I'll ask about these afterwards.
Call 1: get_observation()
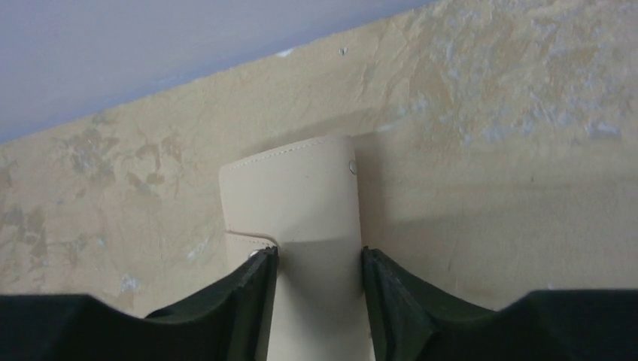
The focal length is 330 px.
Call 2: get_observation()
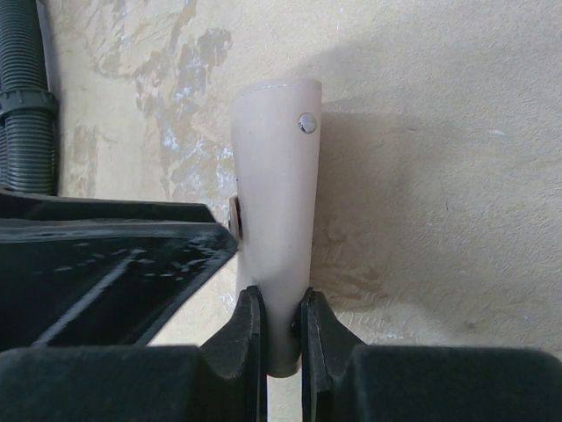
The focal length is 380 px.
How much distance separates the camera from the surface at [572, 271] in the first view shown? 13.1 cm
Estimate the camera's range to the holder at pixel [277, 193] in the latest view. 13.1 cm
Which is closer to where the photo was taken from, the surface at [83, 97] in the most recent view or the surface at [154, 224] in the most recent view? The surface at [154, 224] in the most recent view
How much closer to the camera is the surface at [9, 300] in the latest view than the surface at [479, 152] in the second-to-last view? 3.5 cm
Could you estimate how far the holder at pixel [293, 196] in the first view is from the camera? 14.7 cm
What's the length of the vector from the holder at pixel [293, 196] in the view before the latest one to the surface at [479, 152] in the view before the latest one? 8.7 cm
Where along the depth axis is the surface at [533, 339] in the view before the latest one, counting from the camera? 3.8 cm
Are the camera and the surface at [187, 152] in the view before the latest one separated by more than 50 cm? No
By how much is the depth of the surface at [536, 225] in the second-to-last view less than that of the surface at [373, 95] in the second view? 2.7 cm
